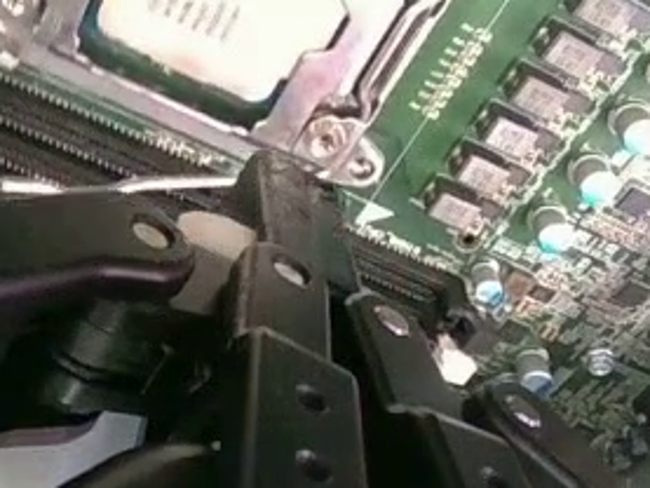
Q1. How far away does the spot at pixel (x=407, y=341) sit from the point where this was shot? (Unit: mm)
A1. 125 mm, roughly.

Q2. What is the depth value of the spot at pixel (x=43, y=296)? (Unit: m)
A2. Around 0.094 m.

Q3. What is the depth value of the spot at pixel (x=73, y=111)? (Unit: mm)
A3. Depth: 201 mm.

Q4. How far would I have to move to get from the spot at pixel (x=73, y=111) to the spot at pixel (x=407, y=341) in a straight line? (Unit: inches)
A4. The distance is about 4.3 in.

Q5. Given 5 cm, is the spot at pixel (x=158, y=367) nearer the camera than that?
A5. no

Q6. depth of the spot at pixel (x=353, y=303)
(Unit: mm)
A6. Around 131 mm.

